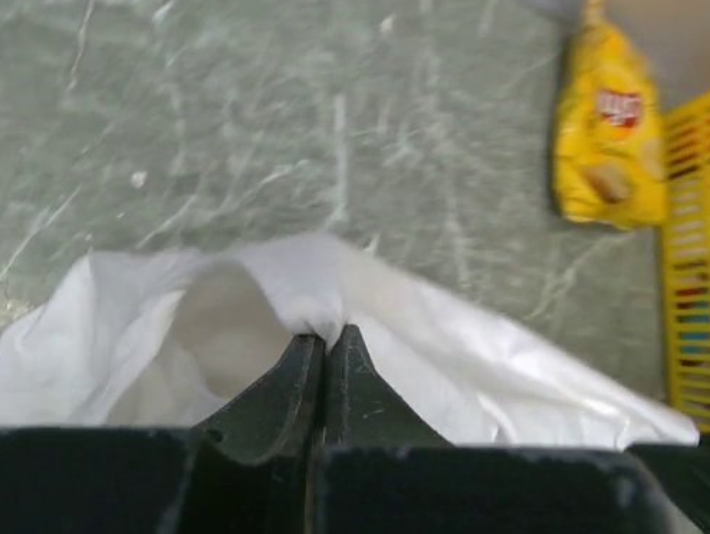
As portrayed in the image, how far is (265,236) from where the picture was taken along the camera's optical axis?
39.4cm

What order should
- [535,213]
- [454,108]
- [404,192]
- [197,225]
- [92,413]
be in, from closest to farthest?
[92,413] → [197,225] → [404,192] → [454,108] → [535,213]

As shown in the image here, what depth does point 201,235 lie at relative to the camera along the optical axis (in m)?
0.37

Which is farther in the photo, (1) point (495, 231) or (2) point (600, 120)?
(2) point (600, 120)

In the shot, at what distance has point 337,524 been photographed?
0.03 metres

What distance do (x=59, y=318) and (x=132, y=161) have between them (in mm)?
106

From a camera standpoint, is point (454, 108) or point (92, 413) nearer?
point (92, 413)

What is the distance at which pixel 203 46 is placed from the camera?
1.274ft

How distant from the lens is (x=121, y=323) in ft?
1.07

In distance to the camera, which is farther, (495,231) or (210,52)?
(495,231)

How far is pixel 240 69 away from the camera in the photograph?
40.0cm

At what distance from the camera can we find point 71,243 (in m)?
0.33

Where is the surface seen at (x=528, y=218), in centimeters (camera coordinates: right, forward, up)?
(16.5, 53.6, 4.7)

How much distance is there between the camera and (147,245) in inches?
13.86

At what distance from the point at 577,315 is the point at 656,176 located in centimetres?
17.8

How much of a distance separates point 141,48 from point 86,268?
14.9cm

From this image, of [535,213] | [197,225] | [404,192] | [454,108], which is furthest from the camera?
[535,213]

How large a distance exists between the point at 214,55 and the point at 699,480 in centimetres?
40.6

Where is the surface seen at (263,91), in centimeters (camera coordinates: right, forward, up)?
(-6.6, 40.8, 12.7)

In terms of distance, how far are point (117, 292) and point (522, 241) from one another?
35.9 centimetres

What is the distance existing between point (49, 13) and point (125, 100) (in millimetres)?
65

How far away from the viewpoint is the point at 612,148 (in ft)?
1.89

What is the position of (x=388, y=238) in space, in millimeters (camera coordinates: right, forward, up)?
(27, 447, 23)
